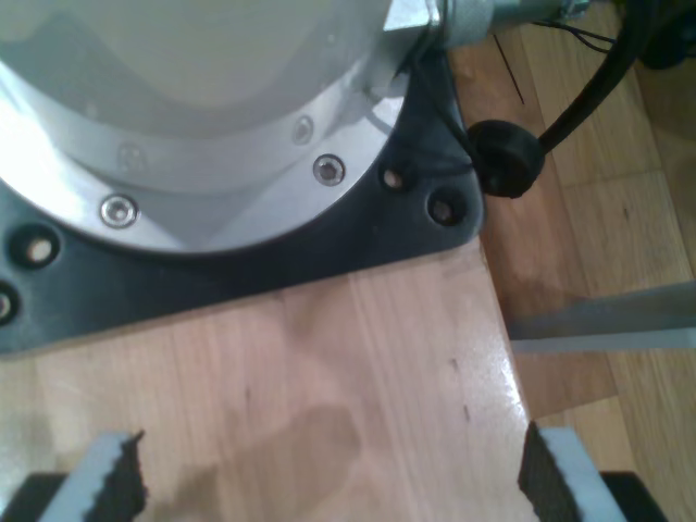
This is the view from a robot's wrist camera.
1. Depth reading at the desk at (358, 358)? (in meters)
About 0.190 m
2. distance from camera to point (67, 188)? (in meters)
About 0.155 m
3. When you look at this photo, can you tell me which of the two, the black base plate at (271, 262) or point (551, 78), is positioned farther away from the camera that took it?
Point (551, 78)
4. Which one is closer to the lens, point (380, 457) or point (594, 231), in this image?
Point (380, 457)
5. I want to know how far point (660, 199) is from the camera. (in meters)
About 1.081 m
6. Where along the depth axis is point (575, 181), counting from the camera? (in meters)
About 1.055 m
7. How far back from the lens is point (237, 331)? (in meters)
About 0.183 m
